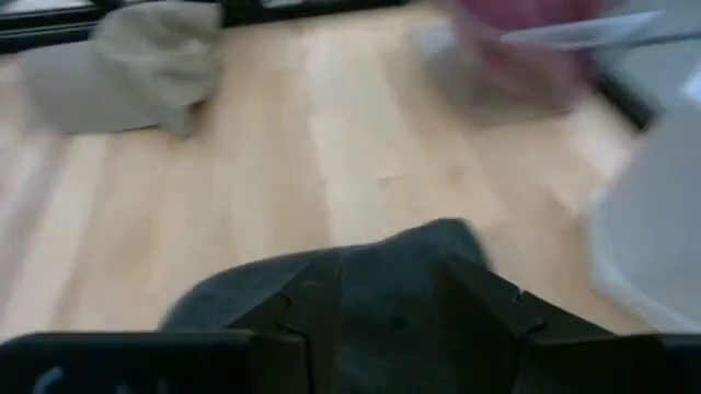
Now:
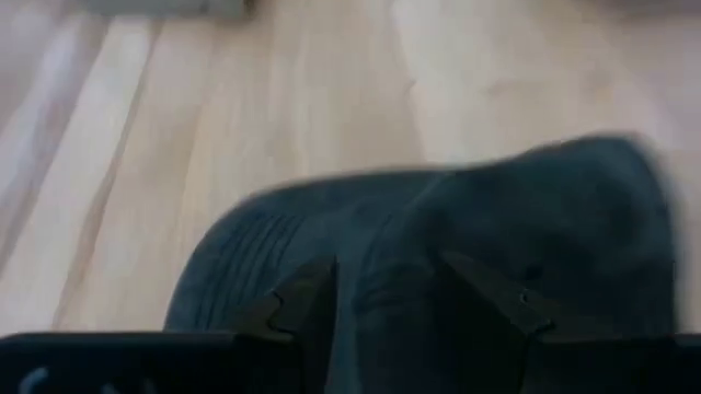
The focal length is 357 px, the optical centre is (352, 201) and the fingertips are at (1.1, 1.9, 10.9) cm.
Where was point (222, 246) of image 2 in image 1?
[185, 320]
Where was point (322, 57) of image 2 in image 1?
[254, 161]
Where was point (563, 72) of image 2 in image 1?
[433, 169]
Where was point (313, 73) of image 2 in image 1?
[247, 175]
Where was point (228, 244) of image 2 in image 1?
[189, 317]
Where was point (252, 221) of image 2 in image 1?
[205, 299]
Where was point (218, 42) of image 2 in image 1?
[169, 152]
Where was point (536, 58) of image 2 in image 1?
[414, 158]
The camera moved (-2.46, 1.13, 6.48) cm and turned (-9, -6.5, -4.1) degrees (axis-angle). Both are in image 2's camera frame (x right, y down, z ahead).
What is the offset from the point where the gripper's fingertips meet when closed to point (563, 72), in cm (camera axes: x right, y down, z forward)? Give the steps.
Match in image 1: (433, 169)
Lens distortion: small
With the camera's turn undone = (433, 169) rotated by (9, 6.5, 4.1) degrees = (484, 117)
Parallax in x = 484 - 563 = -79 px
Pixels from centre = 484 - 352 = 132 px
Depth = (focal length · move right - pixels from centre · move ahead) / parallax = (357 · (-2.46) - 132 · 6.48) / (-79) = (-878.22 - 855.36) / (-79) = -1733.58 / (-79) = 21.9 cm
Right of the camera = (x - centre x) · depth / focal length = (563 - 352) · 21.9 / 357 = 12.9 cm
Down from the camera = (y - centre y) · depth / focal length = (72 - 201) · 21.9 / 357 = -7.9 cm
From the fingertips = (right, down, depth) - fingertips = (12.9, -7.9, 21.9) - (1.1, 1.9, 10.9) = (11.8, -9.8, 11.0) cm
Between the fingers? no
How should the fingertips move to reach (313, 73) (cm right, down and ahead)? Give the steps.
Match in image 1: (247, 175)
Lens distortion: small
With the camera's turn undone = (247, 175) rotated by (9, 6.5, 4.1) degrees = (292, 113)
Parallax in y = 113 - 73 = 40 px
Pixels from centre = 113 - 201 = -88 px
Depth = (focal length · move down - pixels from centre · move ahead) / parallax = (357 · 1.13 - (-88) · 6.48) / 40 = (403.41 - (-570.24)) / 40 = 973.65 / 40 = 24.3 cm
Right of the camera = (x - centre x) · depth / focal length = (313 - 352) · 24.3 / 357 = -2.7 cm
Down from the camera = (y - centre y) · depth / focal length = (73 - 201) · 24.3 / 357 = -8.7 cm
From the fingertips = (right, down, depth) - fingertips = (-2.7, -8.7, 24.3) - (1.1, 1.9, 10.9) = (-3.8, -10.6, 13.4) cm
Between the fingers? no
